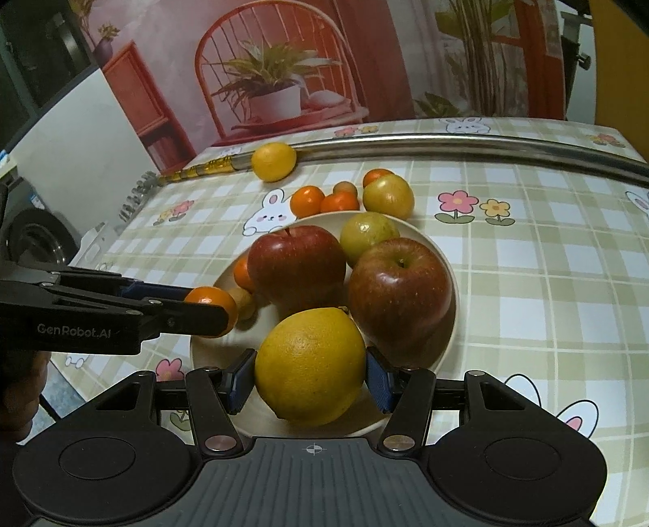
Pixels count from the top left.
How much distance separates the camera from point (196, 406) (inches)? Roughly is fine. 3 inches
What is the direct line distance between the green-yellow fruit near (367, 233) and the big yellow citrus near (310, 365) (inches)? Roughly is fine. 5 inches
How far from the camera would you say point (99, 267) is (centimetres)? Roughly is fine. 45 centimetres
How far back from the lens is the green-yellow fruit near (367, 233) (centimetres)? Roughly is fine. 21 centimetres
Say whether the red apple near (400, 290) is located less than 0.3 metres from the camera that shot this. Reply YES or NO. YES
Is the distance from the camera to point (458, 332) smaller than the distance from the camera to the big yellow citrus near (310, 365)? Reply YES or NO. NO
